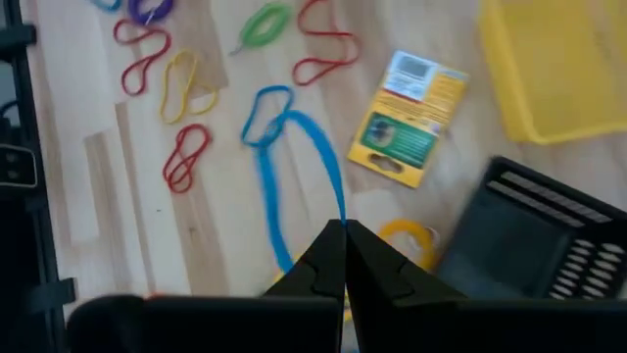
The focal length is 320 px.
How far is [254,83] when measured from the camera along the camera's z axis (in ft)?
1.085

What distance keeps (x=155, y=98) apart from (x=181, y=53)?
57 mm

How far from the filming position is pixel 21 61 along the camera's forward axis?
0.378 m

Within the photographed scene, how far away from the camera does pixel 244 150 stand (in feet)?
1.058

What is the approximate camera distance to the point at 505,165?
236mm

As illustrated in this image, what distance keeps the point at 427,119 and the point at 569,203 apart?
12.6 centimetres

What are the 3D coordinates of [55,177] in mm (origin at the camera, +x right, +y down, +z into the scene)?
(-286, -1, 349)

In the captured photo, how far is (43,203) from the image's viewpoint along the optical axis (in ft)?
1.129

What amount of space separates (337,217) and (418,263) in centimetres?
8.4

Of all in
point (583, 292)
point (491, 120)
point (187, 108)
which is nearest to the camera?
point (583, 292)

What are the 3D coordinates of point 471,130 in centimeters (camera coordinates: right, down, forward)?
(14.6, -4.4, 29.3)

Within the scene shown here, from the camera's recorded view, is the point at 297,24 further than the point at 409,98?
Yes

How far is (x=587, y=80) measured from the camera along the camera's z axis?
0.282 meters

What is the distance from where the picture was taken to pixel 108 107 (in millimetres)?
352

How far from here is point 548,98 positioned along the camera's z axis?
0.936 ft

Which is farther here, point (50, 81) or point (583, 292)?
point (50, 81)

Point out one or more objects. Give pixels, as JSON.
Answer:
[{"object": "yellow band", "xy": [407, 235]}, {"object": "blue rubber band", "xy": [326, 151]}]

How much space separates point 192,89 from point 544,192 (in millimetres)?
338
